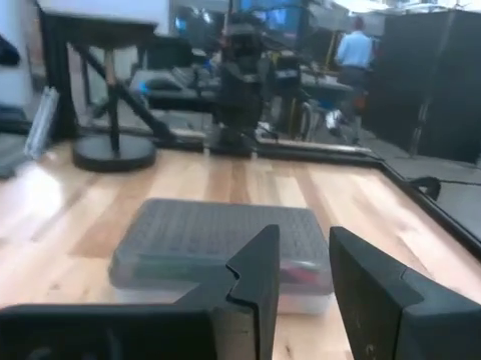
The remaining forward travel before the fingers are even with the box located at (x=303, y=245) is nineteen centimetres.
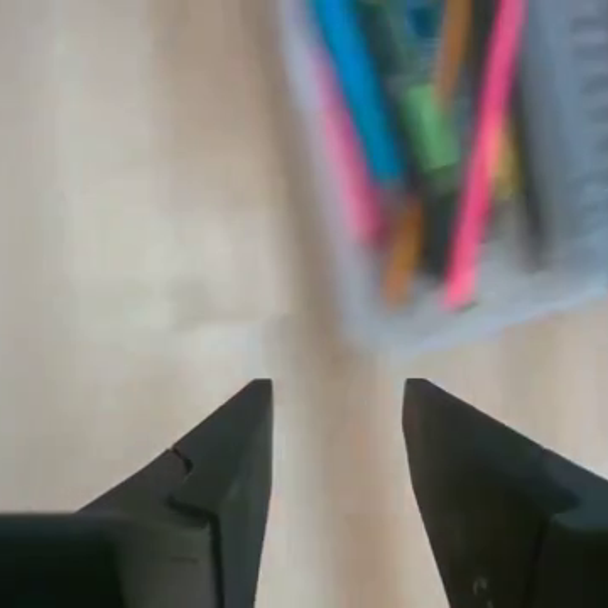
The remaining forward travel before the fingers are even with the pens located at (x=423, y=137) is thirteen centimetres.
